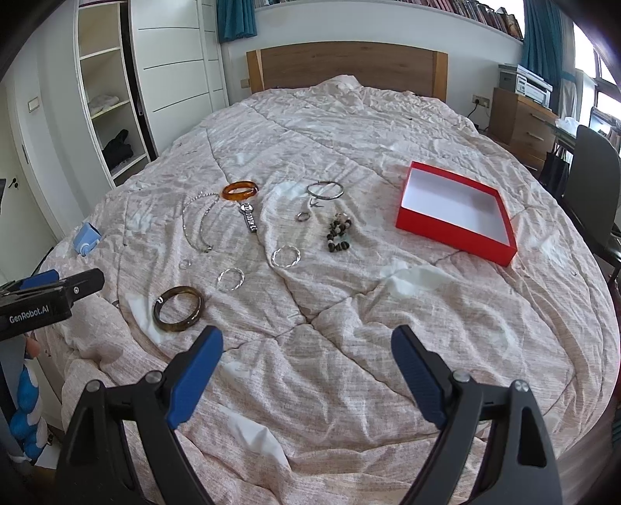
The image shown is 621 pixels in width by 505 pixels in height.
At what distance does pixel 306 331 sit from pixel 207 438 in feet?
0.50

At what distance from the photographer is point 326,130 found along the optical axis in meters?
0.73

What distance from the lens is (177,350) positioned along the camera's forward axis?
0.752ft

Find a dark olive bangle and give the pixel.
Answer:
[179, 309]

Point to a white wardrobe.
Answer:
(117,86)

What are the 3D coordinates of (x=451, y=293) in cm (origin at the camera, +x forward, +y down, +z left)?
(24.4, 3.7, -17.2)

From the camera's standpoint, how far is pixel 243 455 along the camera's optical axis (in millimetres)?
147

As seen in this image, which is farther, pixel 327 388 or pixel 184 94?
pixel 184 94

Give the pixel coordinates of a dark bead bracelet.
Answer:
[339,233]

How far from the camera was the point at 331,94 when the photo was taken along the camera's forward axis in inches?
45.16

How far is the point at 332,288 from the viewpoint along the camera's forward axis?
0.28m

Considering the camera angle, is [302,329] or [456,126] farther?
[456,126]

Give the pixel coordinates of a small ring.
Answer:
(303, 216)

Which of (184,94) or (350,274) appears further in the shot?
(184,94)

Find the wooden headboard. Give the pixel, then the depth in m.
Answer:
(347, 68), 1.334 m

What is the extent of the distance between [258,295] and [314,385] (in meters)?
0.14

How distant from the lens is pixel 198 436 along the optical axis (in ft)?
0.51

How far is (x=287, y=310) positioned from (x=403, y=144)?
2.067ft

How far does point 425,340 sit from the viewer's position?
0.693 feet

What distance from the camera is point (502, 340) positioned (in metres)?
0.19

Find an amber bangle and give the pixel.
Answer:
(240, 189)

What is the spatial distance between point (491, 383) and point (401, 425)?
0.10 m

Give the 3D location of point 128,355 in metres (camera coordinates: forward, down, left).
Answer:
(0.190, 0.102, 0.194)
